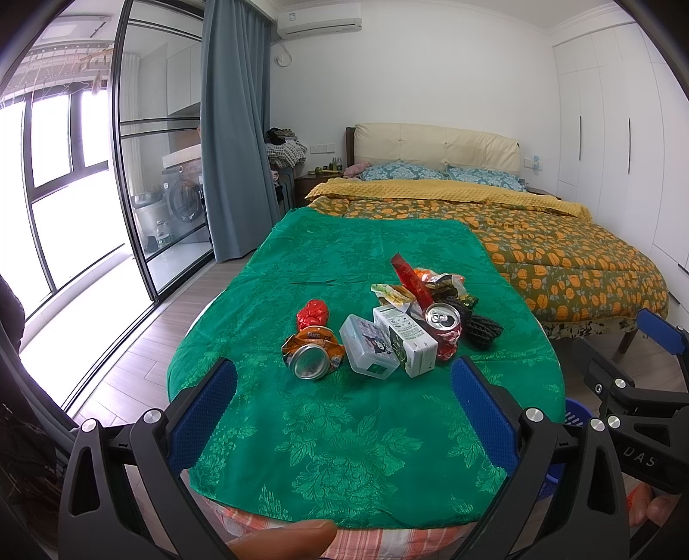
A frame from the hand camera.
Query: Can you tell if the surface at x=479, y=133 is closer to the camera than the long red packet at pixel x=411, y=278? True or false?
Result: false
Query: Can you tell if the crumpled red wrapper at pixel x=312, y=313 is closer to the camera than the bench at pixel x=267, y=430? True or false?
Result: false
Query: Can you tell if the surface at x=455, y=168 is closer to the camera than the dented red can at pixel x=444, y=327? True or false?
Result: false
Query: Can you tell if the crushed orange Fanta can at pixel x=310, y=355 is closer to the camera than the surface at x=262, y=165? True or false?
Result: true
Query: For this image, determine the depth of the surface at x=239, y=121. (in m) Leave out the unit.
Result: 1.555
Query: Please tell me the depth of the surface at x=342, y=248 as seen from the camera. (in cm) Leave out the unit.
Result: 73.6
